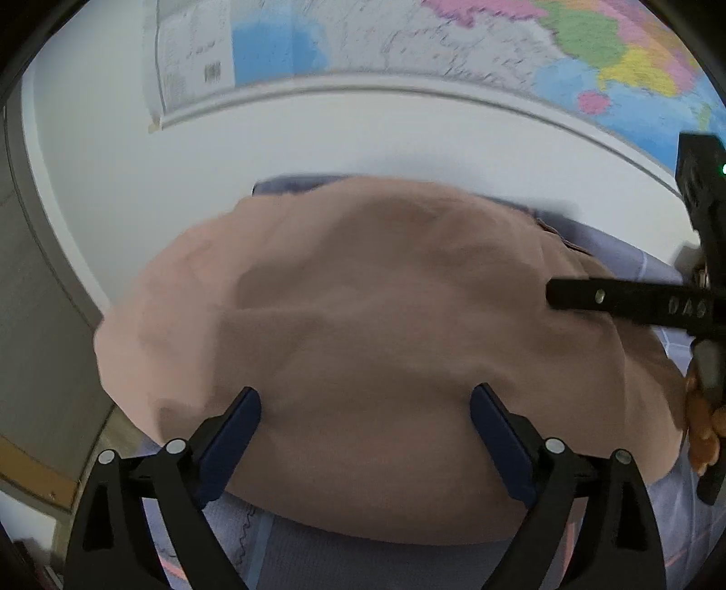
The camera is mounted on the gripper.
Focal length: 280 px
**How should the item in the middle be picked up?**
pinch a fold or edge gently

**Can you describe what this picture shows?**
A piece of dusty-pink fabric lies on a blue-grey covering in front of a white wall with posters, with black gripper fingers at the bottom and another black gripper at the right.

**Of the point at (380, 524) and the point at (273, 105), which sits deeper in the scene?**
the point at (273, 105)

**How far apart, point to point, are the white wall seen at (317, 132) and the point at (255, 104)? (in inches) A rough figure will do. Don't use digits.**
four inches

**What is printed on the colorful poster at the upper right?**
a map with differently colored regions

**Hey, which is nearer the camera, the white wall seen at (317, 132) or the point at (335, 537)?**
the point at (335, 537)

